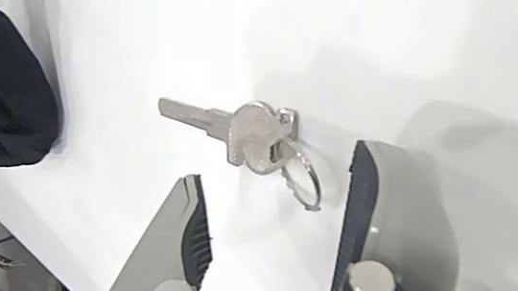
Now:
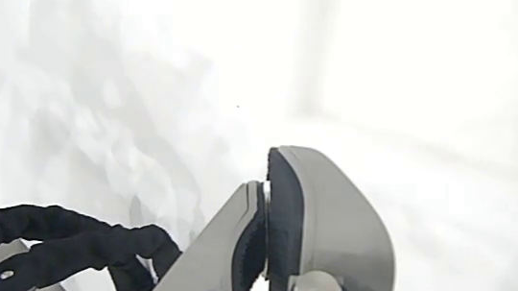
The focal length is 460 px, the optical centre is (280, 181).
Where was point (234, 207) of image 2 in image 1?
moved
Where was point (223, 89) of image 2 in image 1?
out of view
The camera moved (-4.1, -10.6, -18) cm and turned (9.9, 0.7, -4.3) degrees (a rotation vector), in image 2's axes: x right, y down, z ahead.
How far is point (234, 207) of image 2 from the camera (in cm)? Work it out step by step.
In image 1: it moved, so can't triangulate
Depth ≈ 11.9 cm
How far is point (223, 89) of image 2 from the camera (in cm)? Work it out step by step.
In image 1: out of view, so can't triangulate
Depth ≈ 32.1 cm
